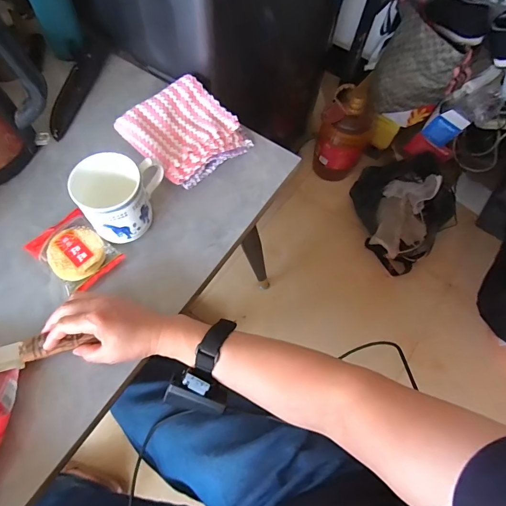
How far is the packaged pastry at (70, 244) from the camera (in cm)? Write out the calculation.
Endpoints: (48, 228), (99, 279)
Physical span ≈ 9.9 cm
Span in pixels = sqrt((99 - 48)^2 + (279 - 228)^2) = 72 px
Focal length ≈ 360 px
Depth = focal length * physical span / span in pixels = 360 * 9.9 / 72 = 49.5 cm
